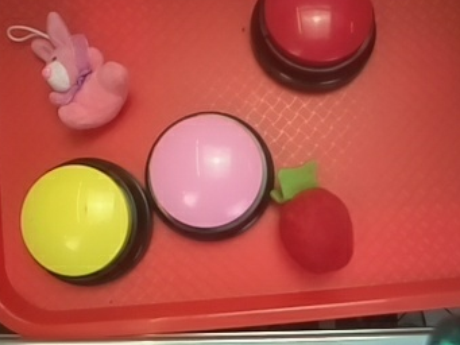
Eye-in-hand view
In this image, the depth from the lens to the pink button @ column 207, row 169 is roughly 280 mm.
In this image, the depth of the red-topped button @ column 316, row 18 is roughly 287 mm.
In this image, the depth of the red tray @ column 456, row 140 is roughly 320 mm.
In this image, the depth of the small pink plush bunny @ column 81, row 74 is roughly 286 mm.
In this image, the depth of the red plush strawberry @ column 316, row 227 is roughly 282 mm.
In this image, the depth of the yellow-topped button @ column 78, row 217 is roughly 278 mm.
